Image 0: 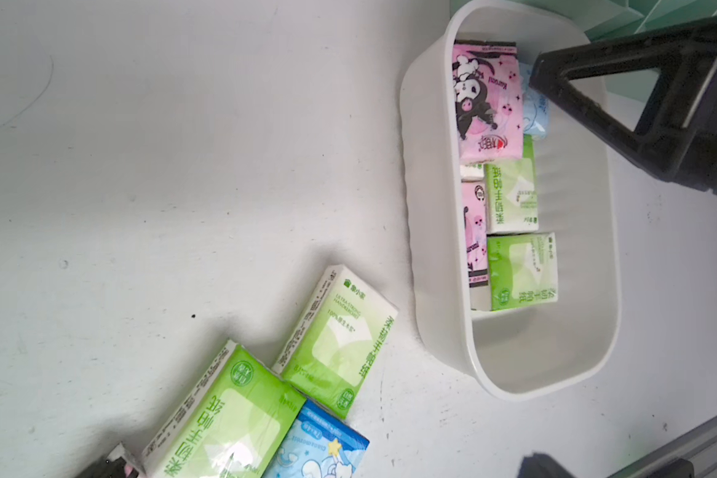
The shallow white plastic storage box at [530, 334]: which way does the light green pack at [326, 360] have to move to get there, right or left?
right

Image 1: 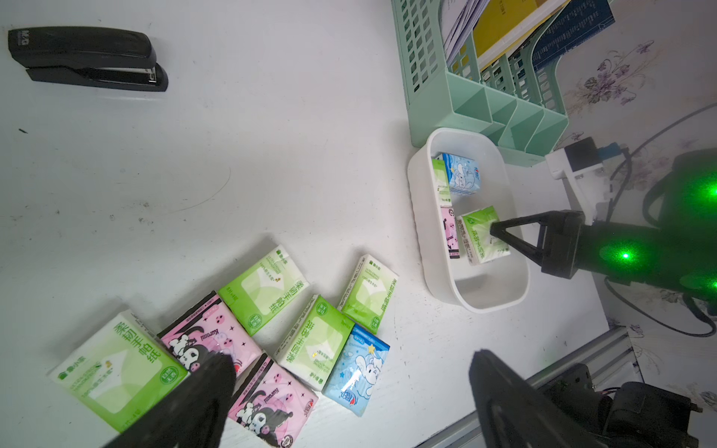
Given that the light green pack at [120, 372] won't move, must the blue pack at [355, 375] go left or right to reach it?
left

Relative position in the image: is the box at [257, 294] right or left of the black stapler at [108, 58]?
right

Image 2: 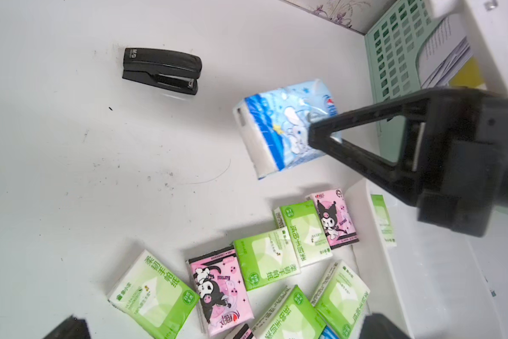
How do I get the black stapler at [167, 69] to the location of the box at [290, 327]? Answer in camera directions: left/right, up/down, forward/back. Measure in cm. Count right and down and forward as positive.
(+14.6, +28.0, -6.9)

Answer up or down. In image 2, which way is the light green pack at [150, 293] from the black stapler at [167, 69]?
down

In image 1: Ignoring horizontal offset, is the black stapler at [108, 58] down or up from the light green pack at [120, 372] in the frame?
up

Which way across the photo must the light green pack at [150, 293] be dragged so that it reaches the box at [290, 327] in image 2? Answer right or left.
right

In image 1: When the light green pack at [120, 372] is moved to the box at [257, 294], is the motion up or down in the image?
up

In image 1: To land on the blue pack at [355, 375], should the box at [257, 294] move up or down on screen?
down

